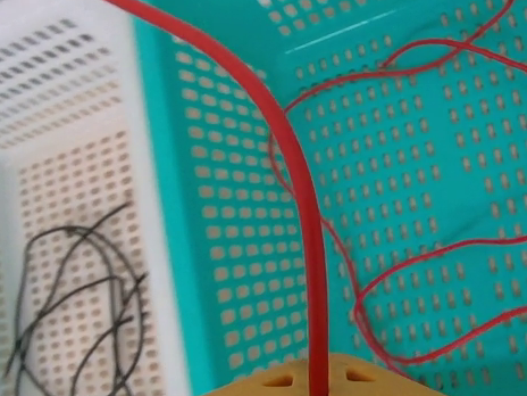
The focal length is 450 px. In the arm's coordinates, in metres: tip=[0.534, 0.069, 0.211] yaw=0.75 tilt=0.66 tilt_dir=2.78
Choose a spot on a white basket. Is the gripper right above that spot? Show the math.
White basket: pixel (45, 161)
Where the gripper would land: (423, 304)
Gap right in the picture ≈ -0.311 m
Gap up in the picture ≈ 0.111 m
Picture right, in the arm's axes = (cos(yaw), sin(yaw)) = (cos(0.75), sin(0.75)) = (0.732, 0.682)
Picture up, in the arm's axes = (-sin(yaw), cos(yaw)) = (-0.682, 0.732)
Move = gap right × picture right + gap up × picture up = -0.311 × (0.732, 0.682) + 0.111 × (-0.682, 0.732) = (-0.303, -0.131) m
New position = tip + move = (0.534, 0.069) + (-0.303, -0.131) = (0.231, -0.062) m
Length of the move = √((-0.303)² + (-0.131)²) = 0.330 m
Lined up (within 0.02 m)? 0.330 ≥ 0.02, so no
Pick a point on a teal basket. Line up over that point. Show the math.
Teal basket: pixel (458, 151)
Where the gripper would land: (423, 304)
Gap right in the picture ≈ 0.023 m
Gap up in the picture ≈ 0.091 m
Picture right, in the arm's axes = (cos(yaw), sin(yaw)) = (cos(0.75), sin(0.75)) = (0.732, 0.682)
Picture up, in the arm's axes = (-sin(yaw), cos(yaw)) = (-0.682, 0.732)
Move = gap right × picture right + gap up × picture up = 0.023 × (0.732, 0.682) + 0.091 × (-0.682, 0.732) = (-0.045, 0.082) m
New position = tip + move = (0.534, 0.069) + (-0.045, 0.082) = (0.489, 0.151) m
Length of the move = √((-0.045)² + 0.082²) = 0.094 m
Already lined up (within 0.02 m)? 0.094 ≥ 0.02, so no
